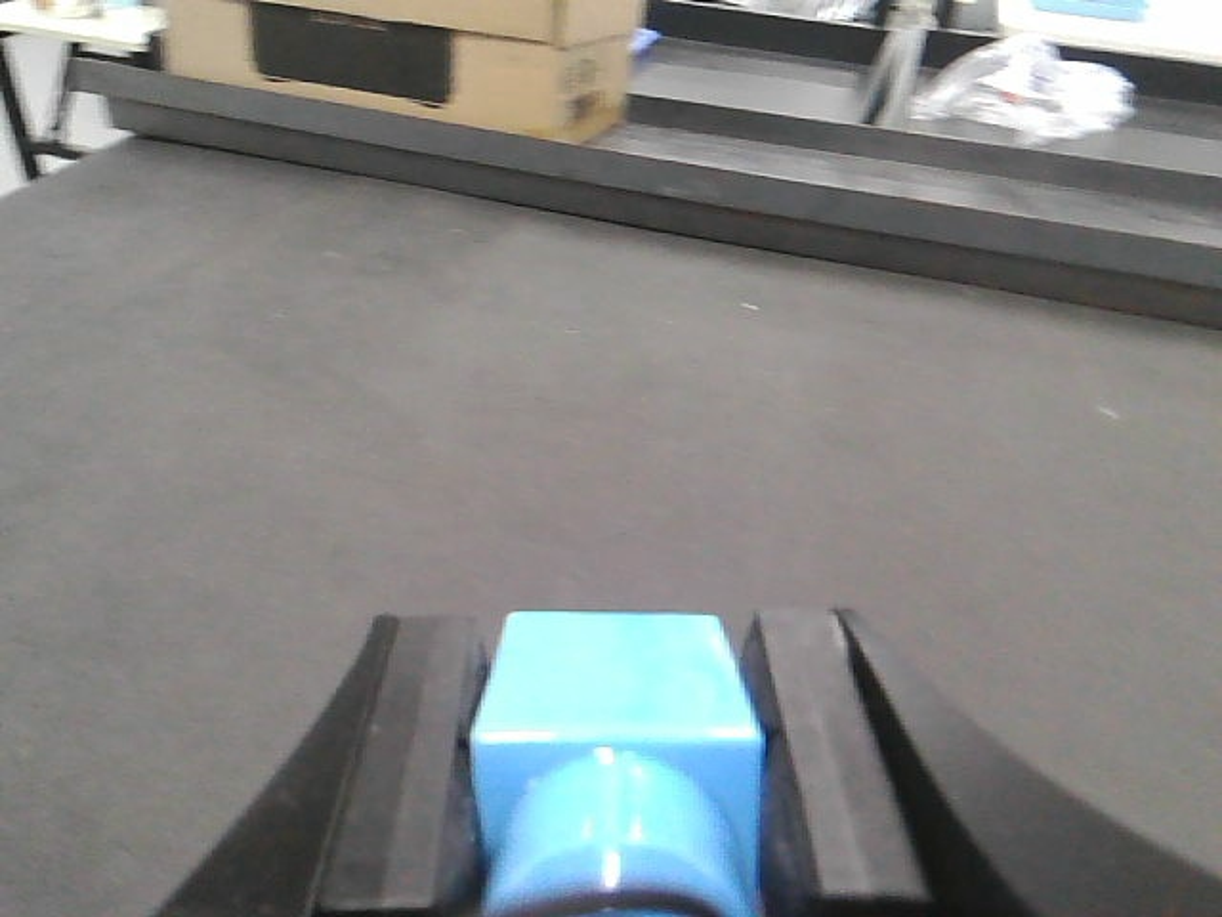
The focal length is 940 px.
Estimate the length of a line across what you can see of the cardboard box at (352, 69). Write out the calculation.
Real size ≈ 51.8 cm
Edges: (168, 69), (629, 69)
Size in the image = 629 − 168 = 461 px
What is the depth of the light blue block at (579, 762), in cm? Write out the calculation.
Real size ≈ 2.8 cm
Edges: (472, 761), (760, 765)
Size in the image = √((760 − 472)² + (765 − 761)²) = 288 px
Depth = focal length × real size / size in the image = 940 × 2.8 / 288 = 9.1 cm
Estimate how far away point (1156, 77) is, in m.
1.739
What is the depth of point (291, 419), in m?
0.711
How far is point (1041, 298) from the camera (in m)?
0.916
